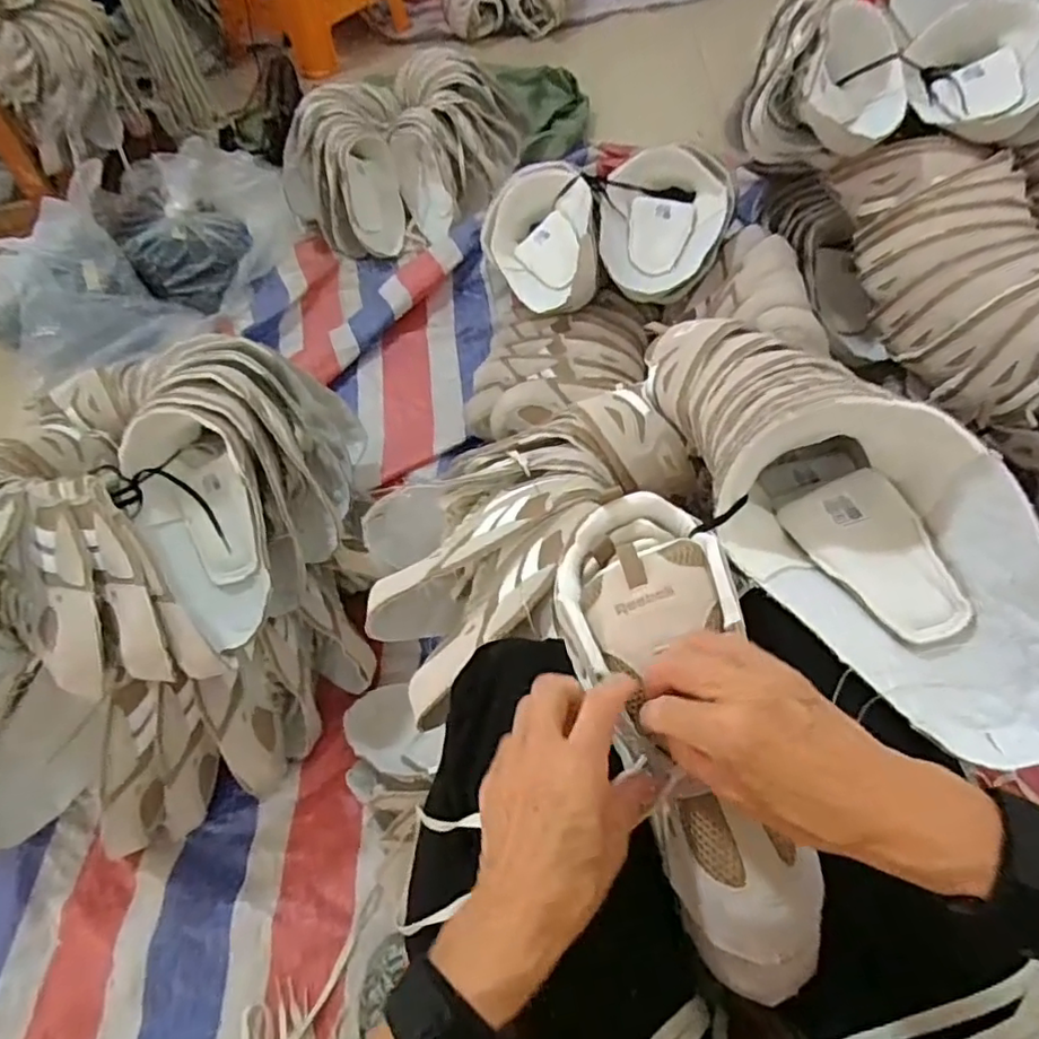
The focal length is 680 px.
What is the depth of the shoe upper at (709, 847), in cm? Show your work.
Endpoints: (613, 500), (779, 1004)
True size ≈ 30.4 cm
Size in the image = √((779 - 613)² + (1004 - 500)²) = 531 px
Distance from the camera = focal length · true size / size in the image = 680 · 30.4 / 531 = 38.9 cm
